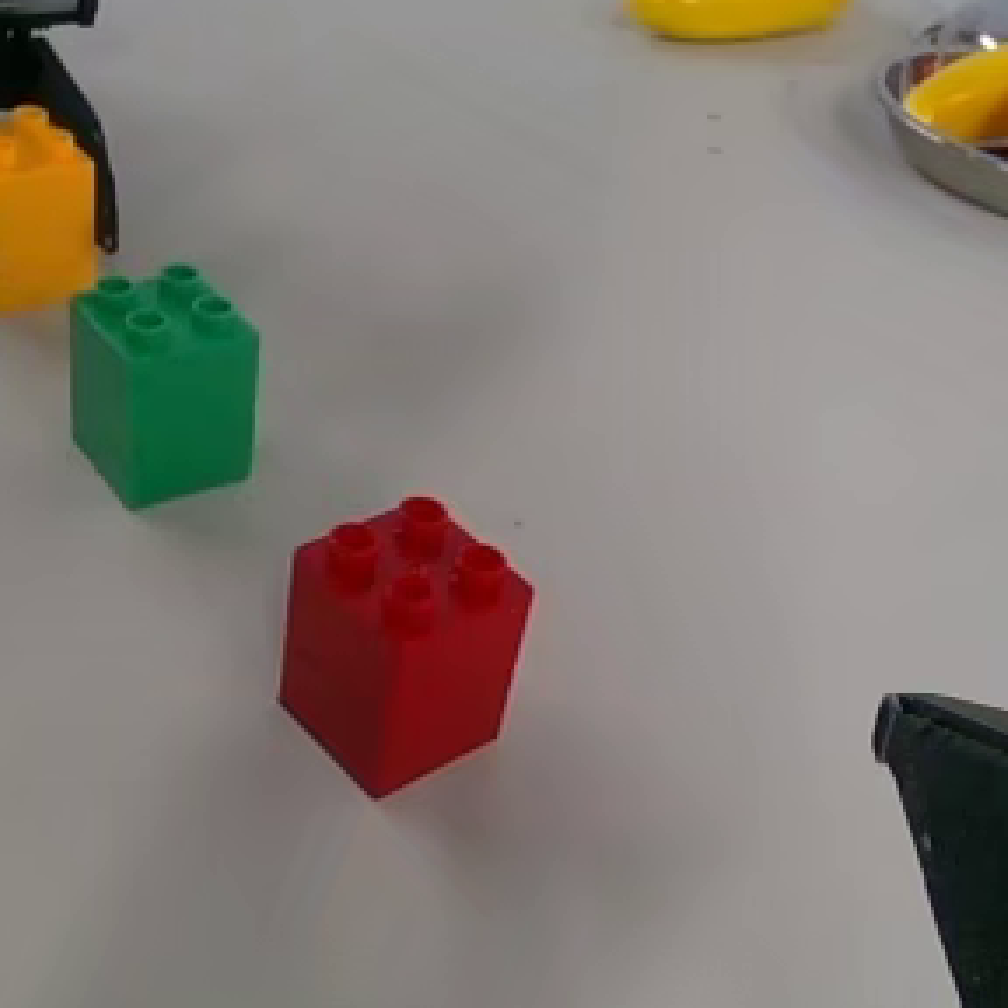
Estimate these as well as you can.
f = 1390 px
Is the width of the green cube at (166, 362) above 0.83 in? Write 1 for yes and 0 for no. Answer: 1
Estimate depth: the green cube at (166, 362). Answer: 28.8 cm
